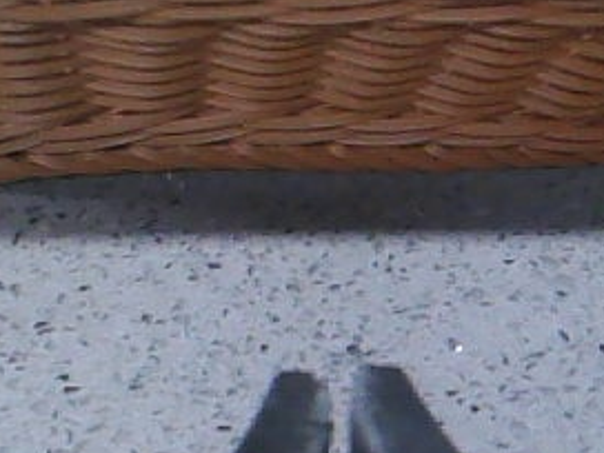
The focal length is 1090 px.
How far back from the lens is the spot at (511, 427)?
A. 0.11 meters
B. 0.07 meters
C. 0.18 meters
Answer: C
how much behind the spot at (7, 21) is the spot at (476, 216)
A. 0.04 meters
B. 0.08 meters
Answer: A
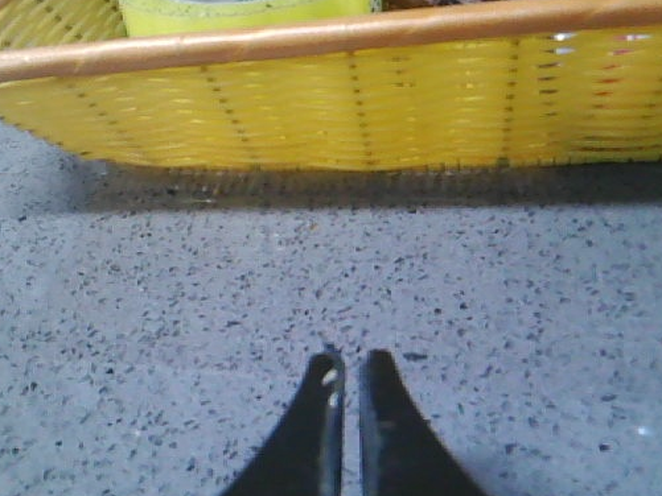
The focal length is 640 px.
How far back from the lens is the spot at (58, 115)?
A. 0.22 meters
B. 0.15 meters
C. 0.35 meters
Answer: A
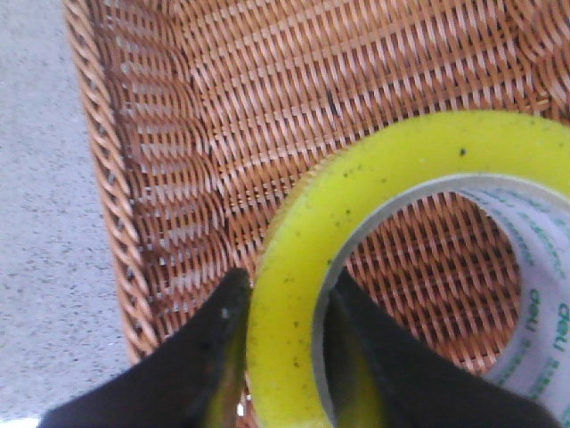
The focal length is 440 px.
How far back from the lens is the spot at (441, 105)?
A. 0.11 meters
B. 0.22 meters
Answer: B
